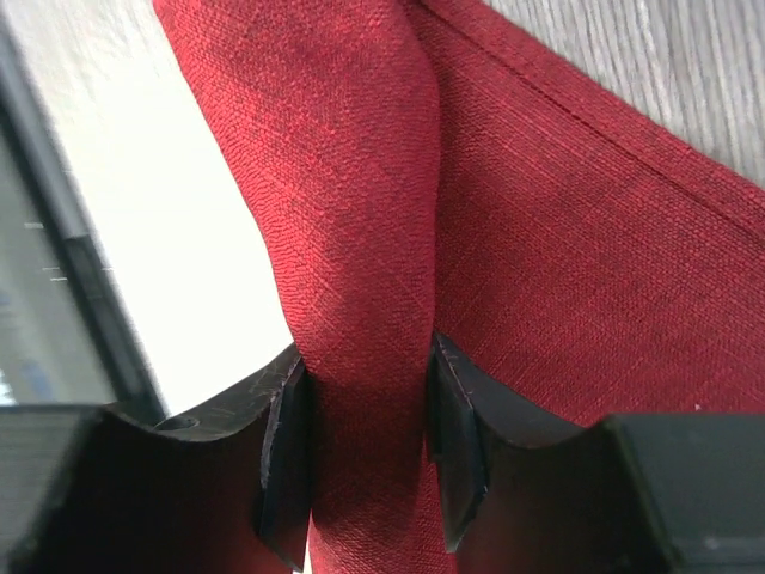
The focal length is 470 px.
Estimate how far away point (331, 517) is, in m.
0.116
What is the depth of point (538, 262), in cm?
12.4
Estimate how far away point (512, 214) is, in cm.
12.3
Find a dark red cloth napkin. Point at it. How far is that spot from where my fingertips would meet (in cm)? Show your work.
Where the fingertips would meet: pixel (375, 343), depth ≈ 14.9 cm
Dark red cloth napkin: pixel (436, 176), depth ≈ 11.6 cm
Ahead = object depth - fingertip depth = 11.6 - 14.9 = -3.3 cm
Right of the fingertips ≈ 1.6 cm
Down from the fingertips ≈ -4.5 cm
Straight-line distance = √(ahead² + right² + down²) = √((-3.3)² + 1.6² + (-4.5)²) = 5.8 cm
